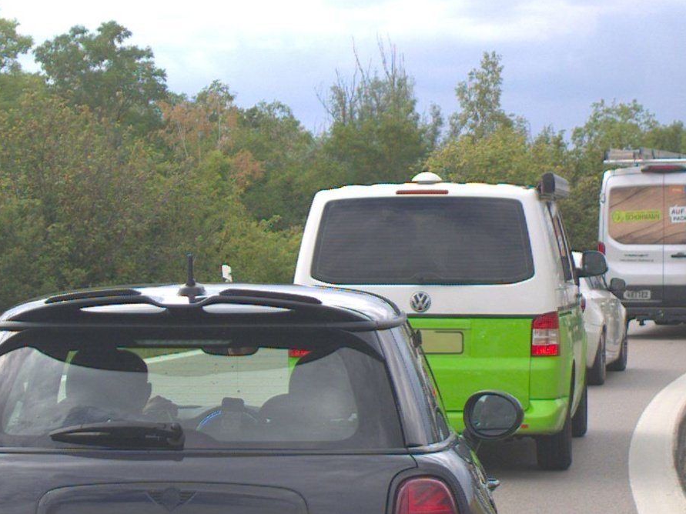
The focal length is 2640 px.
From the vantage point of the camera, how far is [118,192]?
46.8 metres

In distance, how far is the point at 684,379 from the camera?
2849 centimetres

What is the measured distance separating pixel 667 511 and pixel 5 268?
28515 millimetres

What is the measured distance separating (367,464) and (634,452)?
13029 millimetres

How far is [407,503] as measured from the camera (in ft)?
21.6

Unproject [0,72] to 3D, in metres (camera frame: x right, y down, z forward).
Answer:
(-7.59, -4.06, 58.23)

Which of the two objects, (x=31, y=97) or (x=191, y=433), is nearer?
(x=191, y=433)

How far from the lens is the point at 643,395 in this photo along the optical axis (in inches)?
1022

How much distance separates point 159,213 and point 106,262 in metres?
1.28

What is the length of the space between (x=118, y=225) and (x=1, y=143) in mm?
9581

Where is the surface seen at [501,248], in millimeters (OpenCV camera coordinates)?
(1023, -52, 17114)

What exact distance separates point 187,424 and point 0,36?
49.6 metres

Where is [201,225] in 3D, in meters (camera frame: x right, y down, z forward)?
(-2.66, -0.59, 49.64)

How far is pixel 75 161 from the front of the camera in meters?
47.8

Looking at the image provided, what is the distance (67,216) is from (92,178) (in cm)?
141

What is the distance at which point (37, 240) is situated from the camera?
43.2 metres

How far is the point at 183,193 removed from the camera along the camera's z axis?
5088cm

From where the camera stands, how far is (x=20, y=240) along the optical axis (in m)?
43.1

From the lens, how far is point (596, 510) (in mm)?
15377
